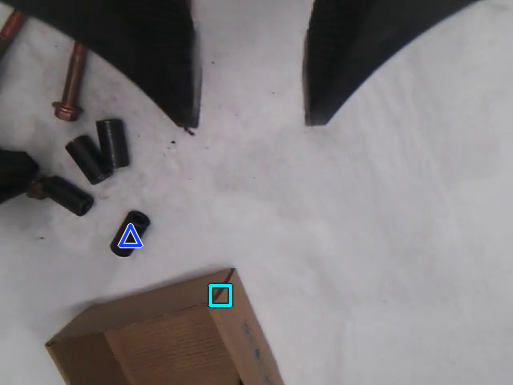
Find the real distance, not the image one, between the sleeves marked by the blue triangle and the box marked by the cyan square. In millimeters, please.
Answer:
Around 86 mm, point to point.
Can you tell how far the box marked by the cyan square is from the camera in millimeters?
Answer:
Around 270 mm.
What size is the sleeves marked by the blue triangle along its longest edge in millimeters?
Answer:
About 38 mm.
